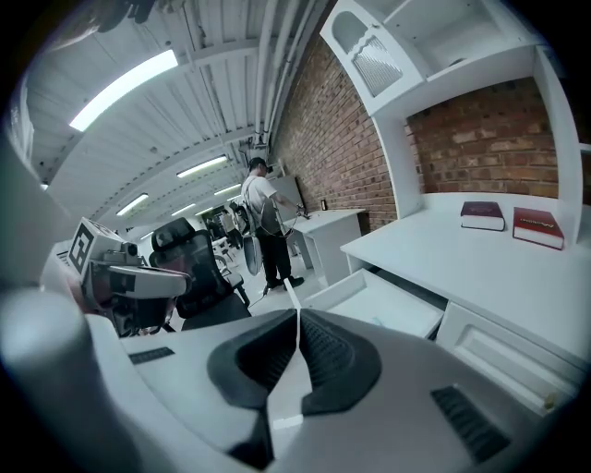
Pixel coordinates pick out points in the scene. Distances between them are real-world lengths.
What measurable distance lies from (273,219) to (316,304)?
46.94 inches

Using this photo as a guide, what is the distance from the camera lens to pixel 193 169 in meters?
2.492

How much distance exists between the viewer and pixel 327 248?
1.148m

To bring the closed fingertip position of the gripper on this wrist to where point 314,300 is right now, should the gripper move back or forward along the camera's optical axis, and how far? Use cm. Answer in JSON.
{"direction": "forward", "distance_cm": 38.1}

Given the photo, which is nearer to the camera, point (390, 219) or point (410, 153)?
point (410, 153)

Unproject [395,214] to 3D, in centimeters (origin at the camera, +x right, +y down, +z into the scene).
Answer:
(73.9, -17.5, 90.2)

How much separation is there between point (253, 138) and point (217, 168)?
164.5 centimetres

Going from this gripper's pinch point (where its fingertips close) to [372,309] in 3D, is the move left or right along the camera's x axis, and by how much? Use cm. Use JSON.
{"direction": "right", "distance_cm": 27.4}

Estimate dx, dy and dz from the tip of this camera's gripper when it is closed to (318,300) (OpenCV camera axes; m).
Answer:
(0.089, 0.180, 0.385)

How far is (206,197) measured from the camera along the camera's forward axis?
11.992 feet

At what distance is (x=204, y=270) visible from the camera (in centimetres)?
93.4

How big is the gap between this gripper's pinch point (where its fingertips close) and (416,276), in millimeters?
306

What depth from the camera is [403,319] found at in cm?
33.2

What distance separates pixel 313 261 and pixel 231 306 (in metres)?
0.937

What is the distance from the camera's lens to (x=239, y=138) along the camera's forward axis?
249.8 cm

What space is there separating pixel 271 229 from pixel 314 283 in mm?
850

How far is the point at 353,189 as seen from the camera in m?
1.251

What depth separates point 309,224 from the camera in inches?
49.22

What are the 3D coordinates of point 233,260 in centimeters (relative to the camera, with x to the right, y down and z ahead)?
(-170.6, 61.3, 356.1)

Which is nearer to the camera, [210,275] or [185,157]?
[210,275]

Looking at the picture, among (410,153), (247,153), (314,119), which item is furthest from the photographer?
(247,153)

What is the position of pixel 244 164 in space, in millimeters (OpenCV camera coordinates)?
(-1580, -2236, 3812)

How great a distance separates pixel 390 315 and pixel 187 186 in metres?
5.096

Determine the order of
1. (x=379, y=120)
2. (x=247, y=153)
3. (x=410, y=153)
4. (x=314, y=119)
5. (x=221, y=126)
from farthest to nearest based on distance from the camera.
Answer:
(x=247, y=153) → (x=221, y=126) → (x=314, y=119) → (x=410, y=153) → (x=379, y=120)

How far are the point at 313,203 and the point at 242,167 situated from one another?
2950 mm

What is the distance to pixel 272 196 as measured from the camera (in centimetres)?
131.4

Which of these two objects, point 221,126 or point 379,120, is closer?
point 379,120
